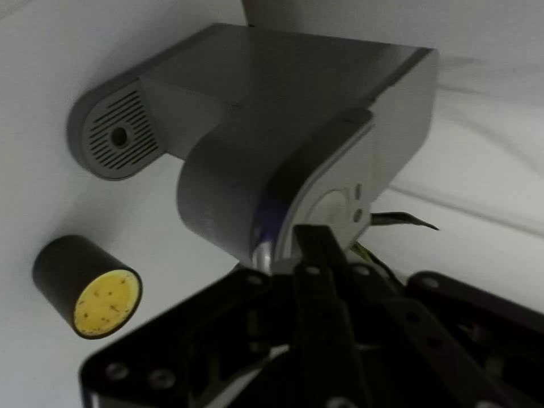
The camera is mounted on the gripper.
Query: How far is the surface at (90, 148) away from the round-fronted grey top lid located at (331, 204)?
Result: Approximately 26.3 cm
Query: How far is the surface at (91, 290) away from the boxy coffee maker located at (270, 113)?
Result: Approximately 25.0 cm
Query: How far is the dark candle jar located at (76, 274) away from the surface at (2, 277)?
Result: Approximately 8.4 cm
